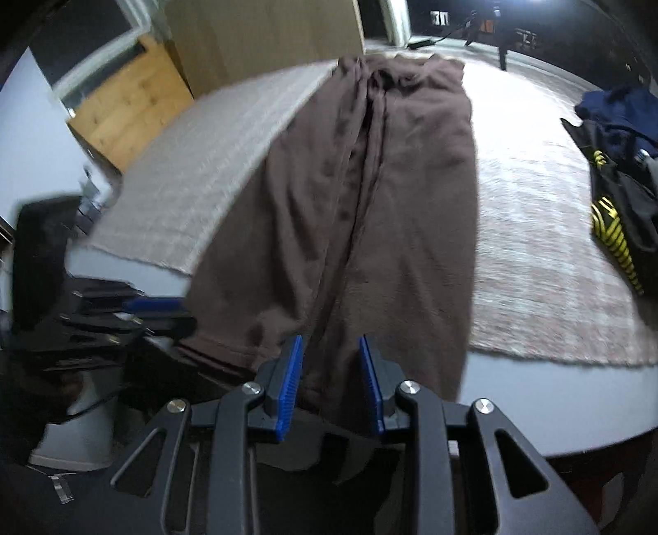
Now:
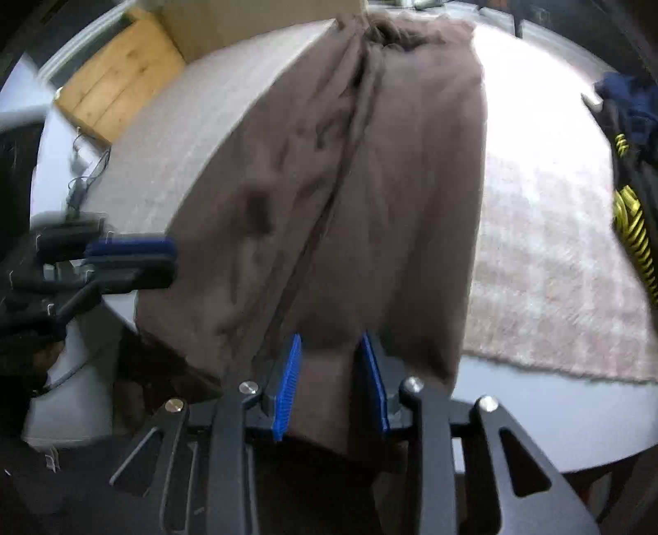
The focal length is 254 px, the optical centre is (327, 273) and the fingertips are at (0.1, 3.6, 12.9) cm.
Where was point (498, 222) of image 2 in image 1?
[488, 241]
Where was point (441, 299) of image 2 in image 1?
[447, 306]
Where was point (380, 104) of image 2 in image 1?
[388, 145]
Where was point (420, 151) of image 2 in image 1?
[425, 185]
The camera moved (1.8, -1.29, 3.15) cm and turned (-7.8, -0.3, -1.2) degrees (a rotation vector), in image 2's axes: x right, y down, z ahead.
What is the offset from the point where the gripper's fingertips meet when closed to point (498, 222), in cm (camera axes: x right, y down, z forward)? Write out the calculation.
Same point in image 1: (488, 241)
Lens distortion: too large to triangulate
Depth ≈ 15.1 cm
Right of the camera ≈ 12.4 cm
Down from the camera ≈ -3.7 cm
From the fingertips = (right, down, depth) - fingertips = (12.4, -3.7, 15.1) - (0.1, 3.6, 12.9) = (12.3, -7.3, 2.2) cm
Would closing now pinch that exact spot? no
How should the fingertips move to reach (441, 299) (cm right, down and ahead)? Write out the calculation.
Same point in image 1: (447, 306)
Lens distortion: small
With the camera's turn undone = (447, 306) rotated by (7.8, 0.3, 1.2) degrees = (447, 274)
Disparity in y = 274 - 299 = -25 px
Pixels from centre = 274 - 273 = 1 px
Depth = (focal length × move down - pixels from centre × move ahead) / disparity = (254 × (-1.29) - 1 × 3.15) / (-25) = (-327.66 - 3.15) / (-25) = -330.81 / (-25) = 13.2 cm
Right of the camera ≈ 6.4 cm
Down from the camera ≈ 1.5 cm
From the fingertips = (right, down, depth) - fingertips = (6.4, 1.5, 13.2) - (0.1, 3.6, 12.9) = (6.3, -2.1, 0.3) cm
Would closing now pinch that exact spot? no
